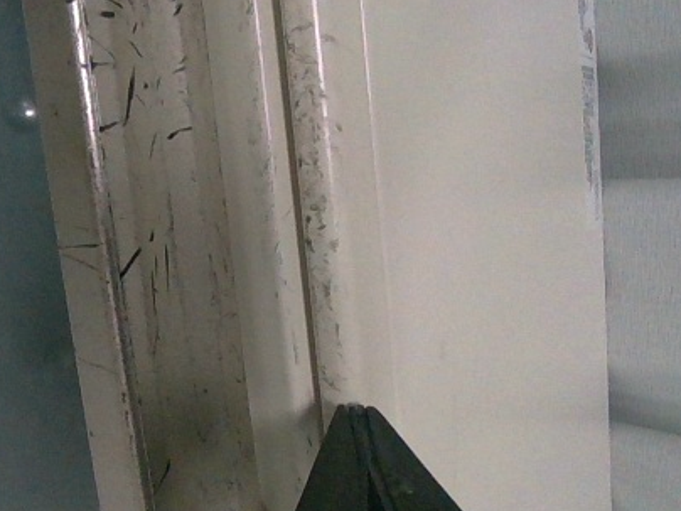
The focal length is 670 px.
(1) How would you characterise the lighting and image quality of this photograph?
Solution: The lighting is rather dim and uneven, and the image is somewhat soft and grainy.
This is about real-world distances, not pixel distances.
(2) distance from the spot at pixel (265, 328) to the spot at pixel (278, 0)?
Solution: Straight line: 2 in.
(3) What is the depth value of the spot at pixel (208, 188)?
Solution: Approximately 4 in.
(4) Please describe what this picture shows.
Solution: The picture shows a pale, ridged frame or panel with dark scuff marks, bordered by a dark bluish surface on the left and a light textured surface on the right, with a dark pointed gripper tip at the bottom.
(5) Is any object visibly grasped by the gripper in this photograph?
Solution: No grasped object is visible, although the dark tip at the lower edge appears close to or against the pale surface.
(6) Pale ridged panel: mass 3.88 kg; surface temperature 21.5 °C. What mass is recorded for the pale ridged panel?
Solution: 3.88 kg
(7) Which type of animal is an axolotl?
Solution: An axolotl is an amphibian, specifically a kind of salamander.
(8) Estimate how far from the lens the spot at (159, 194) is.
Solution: Looks like 4 in.
